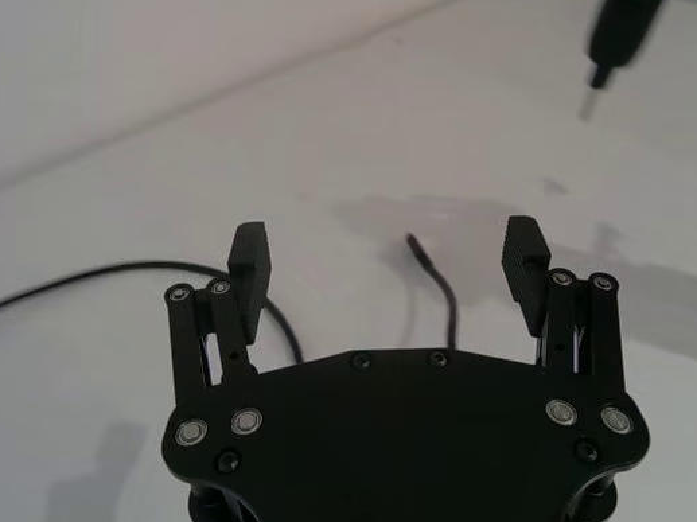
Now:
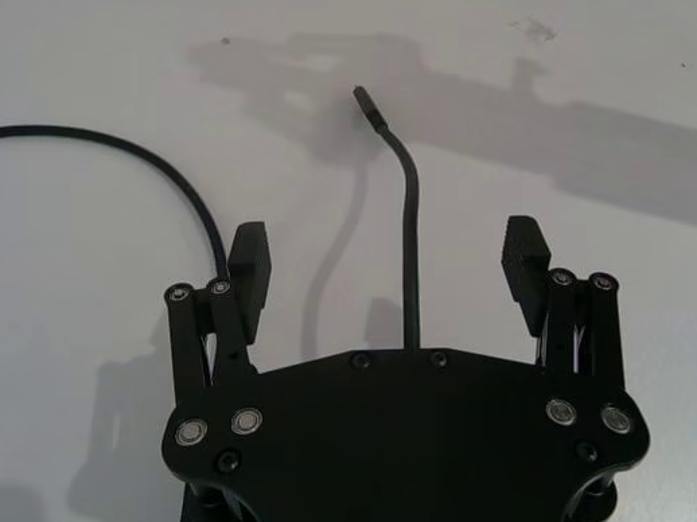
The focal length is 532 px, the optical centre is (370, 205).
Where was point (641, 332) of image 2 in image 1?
[687, 472]
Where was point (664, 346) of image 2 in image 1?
out of view
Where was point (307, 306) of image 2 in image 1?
hidden
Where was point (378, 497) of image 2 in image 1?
on the gripper
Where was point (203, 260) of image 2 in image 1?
hidden
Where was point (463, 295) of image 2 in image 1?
hidden
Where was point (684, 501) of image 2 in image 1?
out of view
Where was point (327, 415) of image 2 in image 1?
on the gripper
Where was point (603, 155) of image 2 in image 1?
[641, 306]
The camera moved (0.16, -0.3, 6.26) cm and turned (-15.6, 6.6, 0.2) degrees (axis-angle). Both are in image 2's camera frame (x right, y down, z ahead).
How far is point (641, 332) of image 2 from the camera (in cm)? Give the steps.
In image 1: (687, 472)
Lens distortion: small
Corrected for the turn = (687, 472) rotated by (15.6, -6.6, -0.2) degrees = (587, 299)
Parallax in x = 587 - 641 = -54 px
Pixels from centre = 587 - 370 = 217 px
Depth = (focal length * move right - pixels from centre * move ahead) / parallax = (532 * 0.16 - 217 * 6.26) / (-54) = (85.12 - 1358.42) / (-54) = -1273.3 / (-54) = 23.6 cm
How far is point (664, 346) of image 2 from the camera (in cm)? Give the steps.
In image 1: out of view, so can't triangulate
Depth ≈ 24.0 cm
